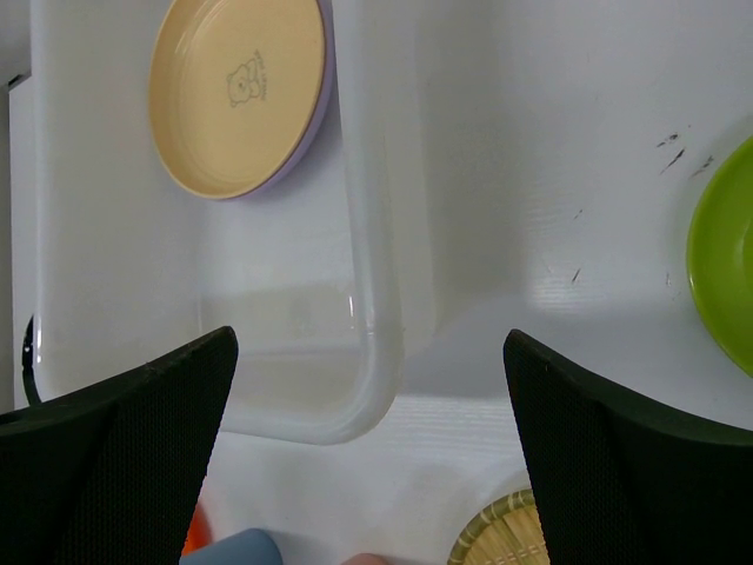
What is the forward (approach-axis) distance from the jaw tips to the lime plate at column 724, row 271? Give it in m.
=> 0.067 metres
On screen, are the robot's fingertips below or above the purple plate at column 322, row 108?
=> Below
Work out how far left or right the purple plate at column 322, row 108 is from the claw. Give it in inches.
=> Left by 1.7 inches
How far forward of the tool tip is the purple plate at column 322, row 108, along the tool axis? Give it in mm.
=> 236 millimetres
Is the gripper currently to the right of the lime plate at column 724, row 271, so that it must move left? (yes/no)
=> No
